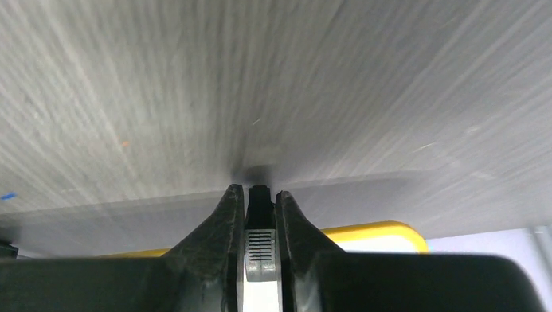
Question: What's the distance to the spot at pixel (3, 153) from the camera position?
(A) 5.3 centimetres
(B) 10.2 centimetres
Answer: B

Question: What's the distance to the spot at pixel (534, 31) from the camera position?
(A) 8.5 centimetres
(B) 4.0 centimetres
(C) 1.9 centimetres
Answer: A

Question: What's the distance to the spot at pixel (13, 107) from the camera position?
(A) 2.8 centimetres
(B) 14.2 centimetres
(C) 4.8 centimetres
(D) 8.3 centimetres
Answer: D

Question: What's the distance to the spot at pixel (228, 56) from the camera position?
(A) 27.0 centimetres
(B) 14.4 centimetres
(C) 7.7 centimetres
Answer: C

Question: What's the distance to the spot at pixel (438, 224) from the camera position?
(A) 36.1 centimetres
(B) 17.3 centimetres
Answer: A

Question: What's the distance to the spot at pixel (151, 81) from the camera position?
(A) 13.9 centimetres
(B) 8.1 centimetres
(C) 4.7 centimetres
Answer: B

